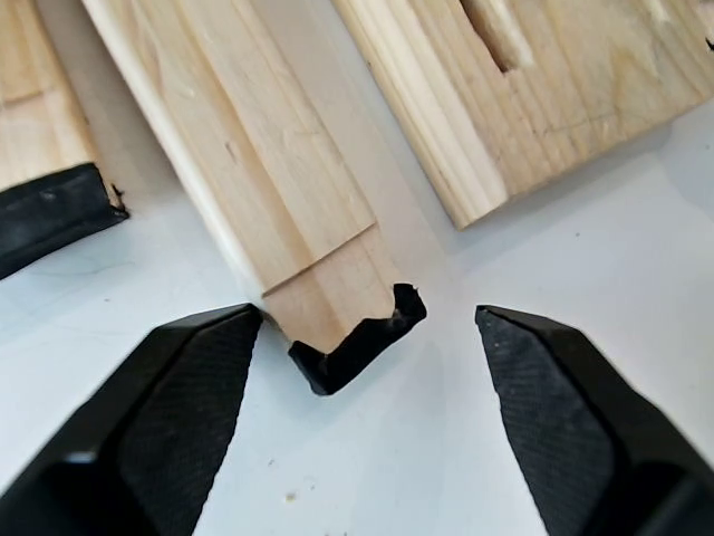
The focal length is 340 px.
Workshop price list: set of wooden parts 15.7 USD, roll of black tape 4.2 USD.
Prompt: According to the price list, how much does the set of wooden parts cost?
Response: 15.7 USD

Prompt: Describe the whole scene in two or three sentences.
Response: Three pale wooden pieces lie on a white surface, and two of them have black material wrapped around their ends. The piece on the right has a slot cut into it. Two dark gripper fingers reach in from the bottom of the view, on either side of the middle piece's end.

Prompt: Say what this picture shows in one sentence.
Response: A gripper's two black fingers are open around the black-covered end of a light wooden piece, with other wooden pieces nearby on a white surface.

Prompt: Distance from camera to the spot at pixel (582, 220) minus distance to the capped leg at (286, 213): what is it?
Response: 51 millimetres

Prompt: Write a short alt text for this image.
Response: Black gripper fingers near pale wooden parts on a white tabletop.

